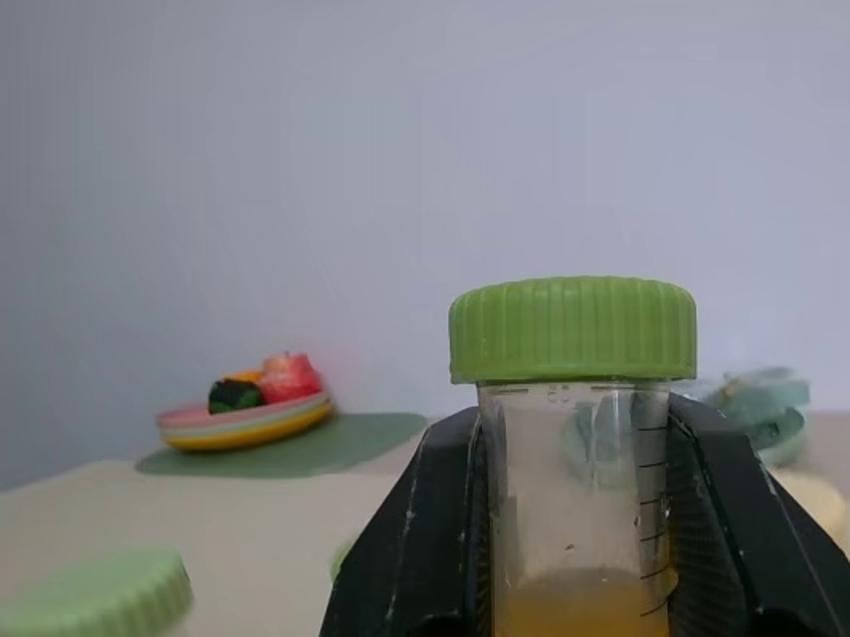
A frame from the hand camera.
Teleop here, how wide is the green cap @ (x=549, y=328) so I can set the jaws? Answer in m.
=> 0.012
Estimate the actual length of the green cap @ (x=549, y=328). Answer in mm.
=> 34
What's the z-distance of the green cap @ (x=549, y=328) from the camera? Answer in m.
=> 0.078
